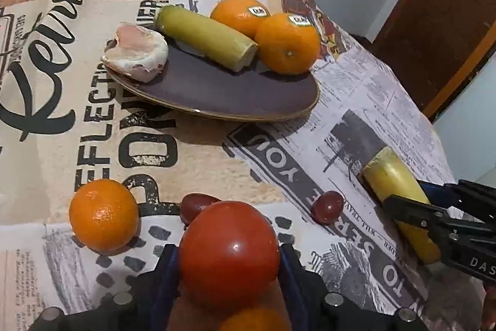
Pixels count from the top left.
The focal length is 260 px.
If the dark plate @ 191,84 is your reference, is the red tomato @ 228,250 up or down in this image? down
would the red tomato @ 228,250 travel farther from the camera or closer to it on its way to the dark plate @ 191,84? farther
If the gripper fingers can only open to 8.4 centimeters, is the red tomato @ 228,250 too wide to fit between them? no
